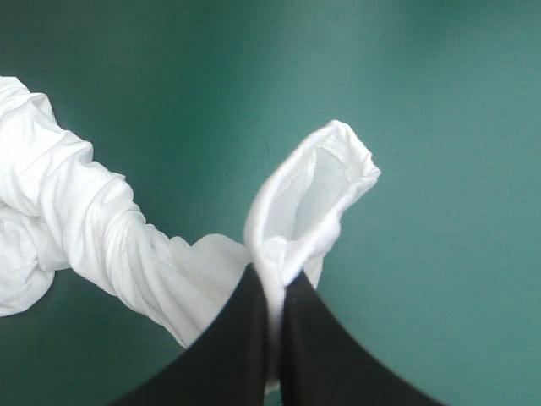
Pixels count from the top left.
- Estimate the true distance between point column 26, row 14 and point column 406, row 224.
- approximately 43.3 centimeters
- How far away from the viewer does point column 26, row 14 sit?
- approximately 43.7 centimeters
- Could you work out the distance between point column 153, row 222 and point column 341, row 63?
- approximately 23.4 centimeters
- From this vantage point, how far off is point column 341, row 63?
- approximately 40.8 centimeters
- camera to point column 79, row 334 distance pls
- approximately 35.7 centimeters
